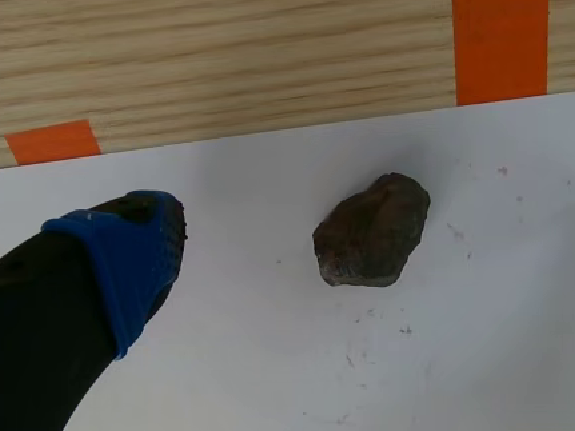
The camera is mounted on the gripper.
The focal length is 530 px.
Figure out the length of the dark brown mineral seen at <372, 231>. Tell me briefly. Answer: It's 30 mm long.
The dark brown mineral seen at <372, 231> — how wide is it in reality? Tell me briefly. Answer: I'd say 21 mm.
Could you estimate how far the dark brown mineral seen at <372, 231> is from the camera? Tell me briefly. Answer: I'd estimate 110 mm.
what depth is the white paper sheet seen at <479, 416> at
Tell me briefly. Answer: The camera is 155 mm from the white paper sheet seen at <479, 416>.
